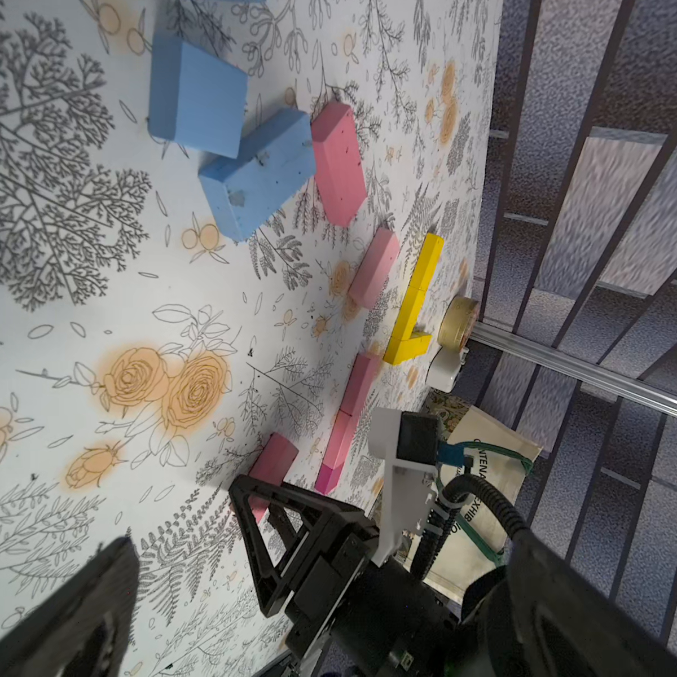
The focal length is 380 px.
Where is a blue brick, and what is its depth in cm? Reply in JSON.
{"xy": [198, 88], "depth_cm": 12.8}
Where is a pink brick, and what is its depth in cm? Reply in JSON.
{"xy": [364, 370], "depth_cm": 38.1}
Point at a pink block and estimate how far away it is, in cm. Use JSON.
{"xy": [341, 179], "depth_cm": 22.2}
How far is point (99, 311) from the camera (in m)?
0.141
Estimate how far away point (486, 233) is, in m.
0.721
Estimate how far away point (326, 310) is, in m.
0.297
